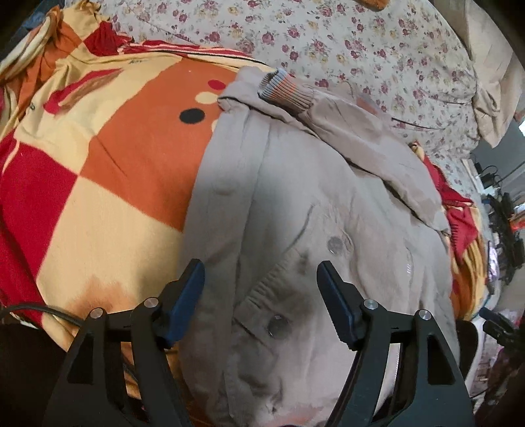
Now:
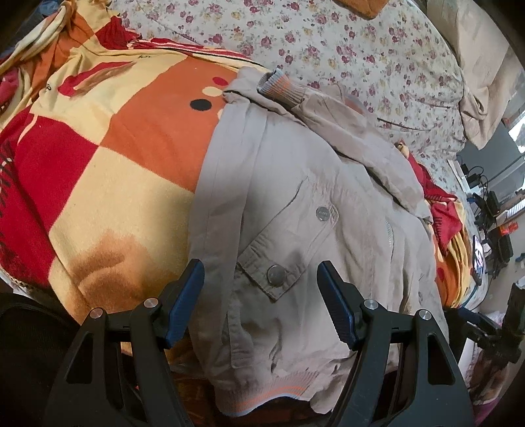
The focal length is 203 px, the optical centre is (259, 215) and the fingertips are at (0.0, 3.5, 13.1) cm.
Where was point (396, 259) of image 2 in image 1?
[414, 291]
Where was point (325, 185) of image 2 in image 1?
[338, 210]
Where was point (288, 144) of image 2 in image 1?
[295, 161]
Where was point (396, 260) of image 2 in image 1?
[413, 292]
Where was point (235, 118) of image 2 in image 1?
[231, 130]
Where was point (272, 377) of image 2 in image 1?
[273, 417]
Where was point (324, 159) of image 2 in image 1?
[338, 177]
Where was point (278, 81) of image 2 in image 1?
[282, 84]
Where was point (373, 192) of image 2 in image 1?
[392, 214]
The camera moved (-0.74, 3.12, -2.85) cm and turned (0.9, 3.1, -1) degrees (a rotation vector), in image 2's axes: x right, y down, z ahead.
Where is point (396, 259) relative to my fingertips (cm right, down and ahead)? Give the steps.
In image 1: (414, 291)
Lens distortion: too large to triangulate
Depth ~ 18.4 cm
Right of the camera ~ 15.2 cm
Down from the camera ~ 4.9 cm
From the fingertips = (right, down, depth) - fingertips = (15.2, 4.9, 18.4) - (0.0, 3.5, 13.1) = (15.2, 1.4, 5.3) cm
Between the fingers? no
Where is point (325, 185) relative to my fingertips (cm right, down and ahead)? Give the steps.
In image 1: (338, 210)
Lens distortion: small
Without the rotation = (338, 210) rotated by (-0.9, -3.1, 1) degrees = (326, 215)
Shift in y = 215 - 185 = 30 px
Pixels from centre = 215 - 215 = 0 px
Depth = (focal length * move down - pixels from centre * move ahead) / shift = (203 * 3.12 - 0 * (-2.85)) / 30 = (633.36 - 0) / 30 = 633.36 / 30 = 21.1 cm
Right of the camera ~ 7.1 cm
Down from the camera ~ -3.3 cm
From the fingertips = (right, down, depth) - fingertips = (7.1, -3.3, 21.1) - (0.0, 3.5, 13.1) = (7.1, -6.8, 8.0) cm
Between the fingers? no
